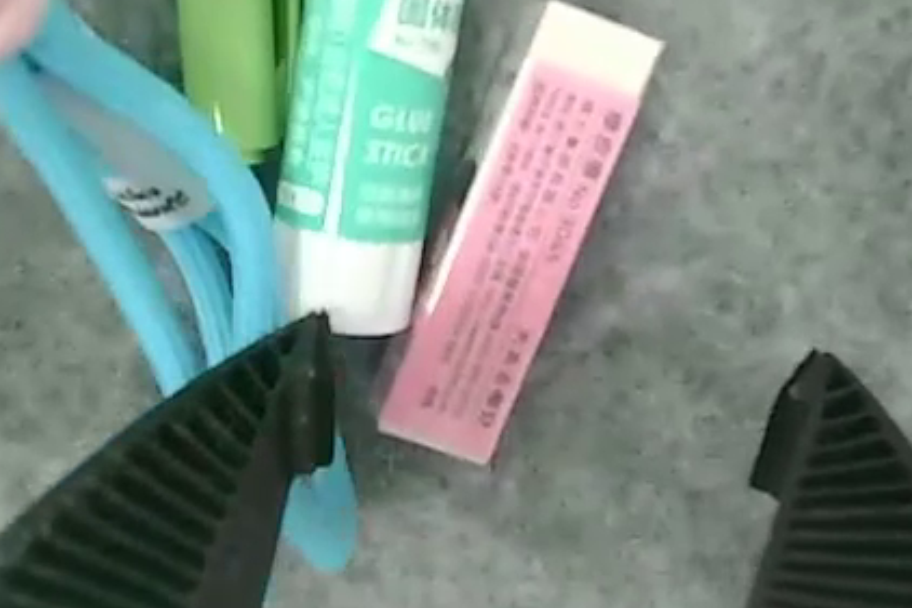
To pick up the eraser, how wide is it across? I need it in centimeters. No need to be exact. That'd be about 2 centimetres.
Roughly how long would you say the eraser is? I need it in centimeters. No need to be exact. It's 6 centimetres long.
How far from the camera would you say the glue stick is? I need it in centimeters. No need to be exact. 12 centimetres from the camera.
